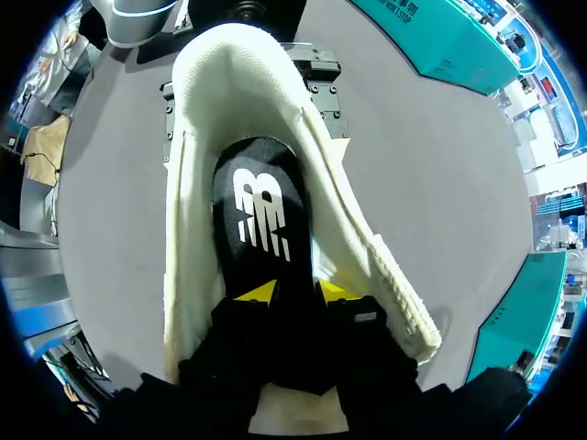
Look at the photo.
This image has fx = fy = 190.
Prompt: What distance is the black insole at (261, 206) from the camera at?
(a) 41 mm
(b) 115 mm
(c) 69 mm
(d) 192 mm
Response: b

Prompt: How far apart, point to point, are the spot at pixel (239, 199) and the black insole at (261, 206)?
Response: 14 mm.

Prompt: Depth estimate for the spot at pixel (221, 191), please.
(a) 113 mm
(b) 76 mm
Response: a

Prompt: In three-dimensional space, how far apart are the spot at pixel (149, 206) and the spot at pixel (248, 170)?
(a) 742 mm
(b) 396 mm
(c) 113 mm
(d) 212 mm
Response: c

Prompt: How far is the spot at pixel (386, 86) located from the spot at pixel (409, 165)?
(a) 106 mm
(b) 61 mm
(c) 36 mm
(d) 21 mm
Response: a

